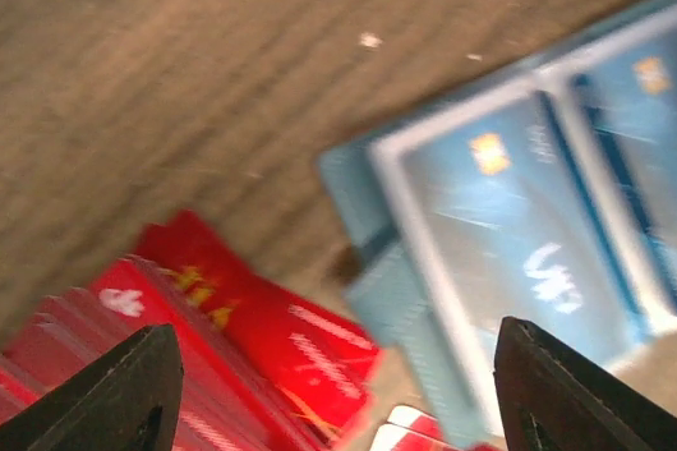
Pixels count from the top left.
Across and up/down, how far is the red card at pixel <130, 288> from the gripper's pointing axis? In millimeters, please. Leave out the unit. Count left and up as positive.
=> [+61, -21]
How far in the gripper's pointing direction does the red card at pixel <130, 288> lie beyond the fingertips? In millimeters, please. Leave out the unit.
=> 46
